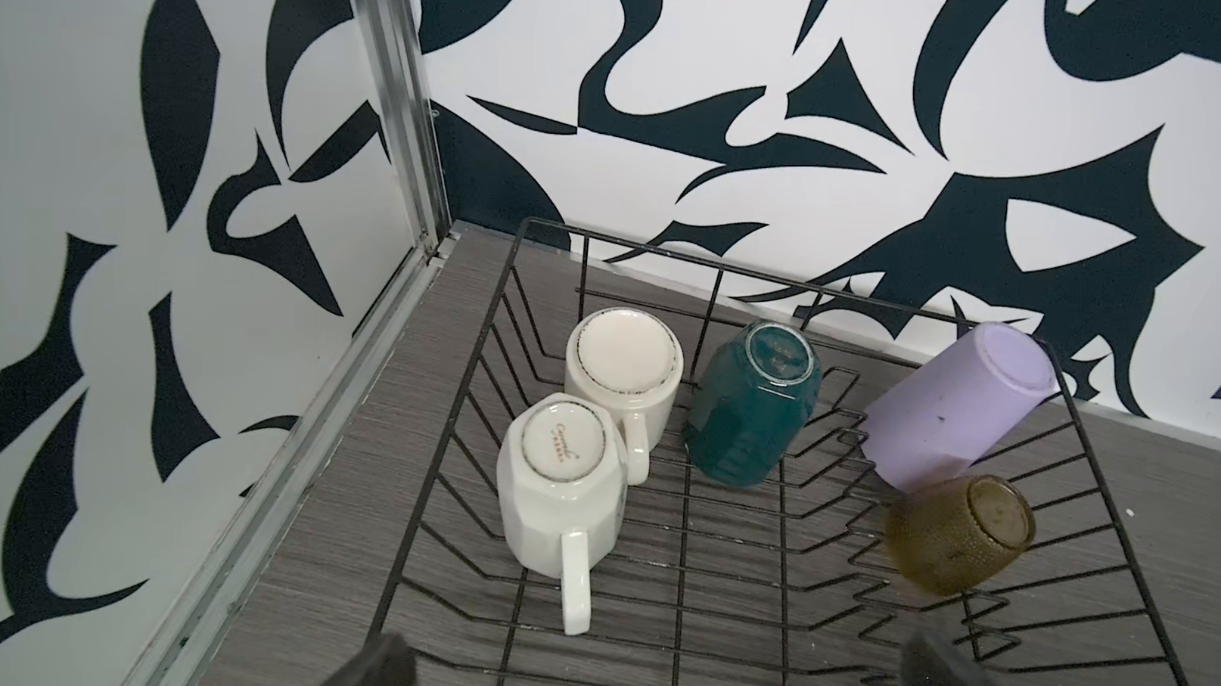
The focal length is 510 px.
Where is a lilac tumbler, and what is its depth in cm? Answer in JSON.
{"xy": [933, 424], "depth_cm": 37.8}
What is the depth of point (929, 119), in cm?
40.7
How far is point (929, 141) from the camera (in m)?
0.420
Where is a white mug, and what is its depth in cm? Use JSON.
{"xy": [626, 355], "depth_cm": 34.0}
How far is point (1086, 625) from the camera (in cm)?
42.5
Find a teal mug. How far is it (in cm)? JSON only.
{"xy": [756, 389], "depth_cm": 31.8}
